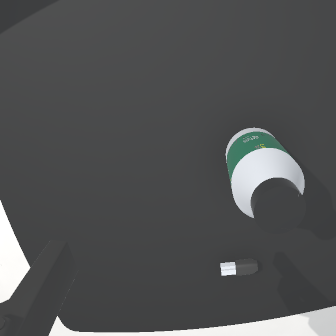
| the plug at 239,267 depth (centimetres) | 27.9 |
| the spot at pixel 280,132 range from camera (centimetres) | 24.1 |
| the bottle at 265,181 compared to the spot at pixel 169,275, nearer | bottle at 265,181 |
